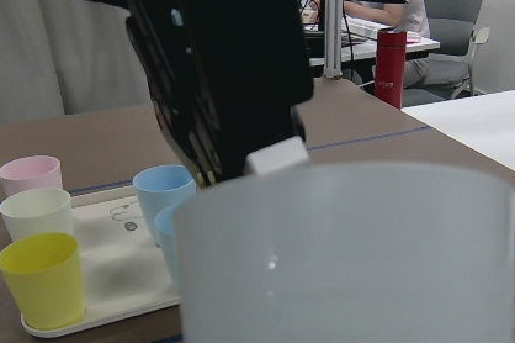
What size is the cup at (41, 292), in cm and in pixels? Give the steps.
Actual span: about 9.7 cm
Edge pixels: (34, 235), (47, 329)
Apparent span = sqrt((47 - 34)^2 + (329 - 235)^2) = 95 px
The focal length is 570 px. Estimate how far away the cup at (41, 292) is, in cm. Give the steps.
Depth = focal length * actual span / apparent span = 570 * 9.7 / 95 = 58.2 cm
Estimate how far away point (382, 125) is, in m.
1.089
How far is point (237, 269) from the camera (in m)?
0.143
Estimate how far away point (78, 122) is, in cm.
116.8
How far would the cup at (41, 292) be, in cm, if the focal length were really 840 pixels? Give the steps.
Depth = focal length * actual span / apparent span = 840 * 9.7 / 95 = 85.8 cm
